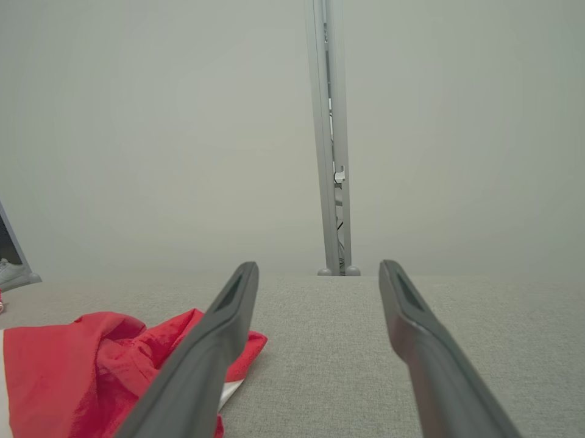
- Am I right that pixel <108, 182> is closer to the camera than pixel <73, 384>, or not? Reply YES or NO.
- NO
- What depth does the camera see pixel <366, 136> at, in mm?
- 670 millimetres
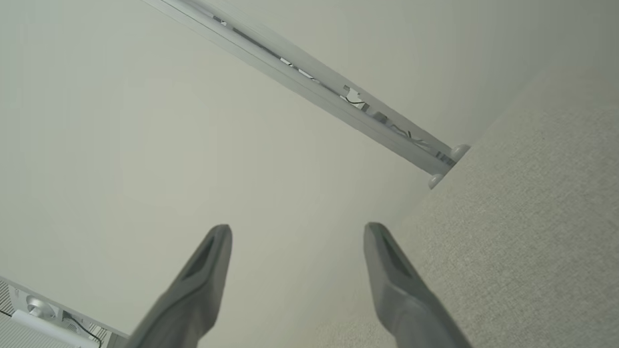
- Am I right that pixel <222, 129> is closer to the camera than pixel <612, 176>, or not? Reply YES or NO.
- NO
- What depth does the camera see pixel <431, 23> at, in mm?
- 603 millimetres
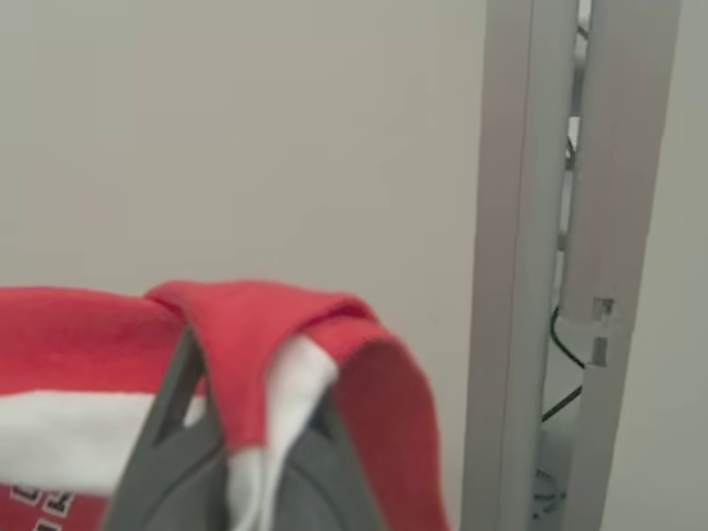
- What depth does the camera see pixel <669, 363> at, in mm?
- 365 millimetres
